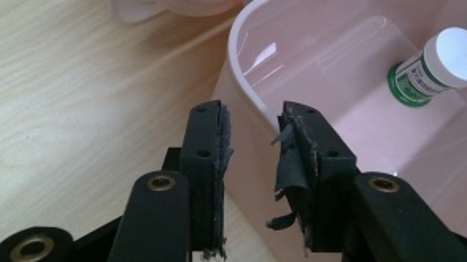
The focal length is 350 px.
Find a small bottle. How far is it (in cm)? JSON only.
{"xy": [451, 64], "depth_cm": 22.5}
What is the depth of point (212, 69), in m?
0.25
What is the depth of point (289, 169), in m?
0.08
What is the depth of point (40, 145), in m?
0.21
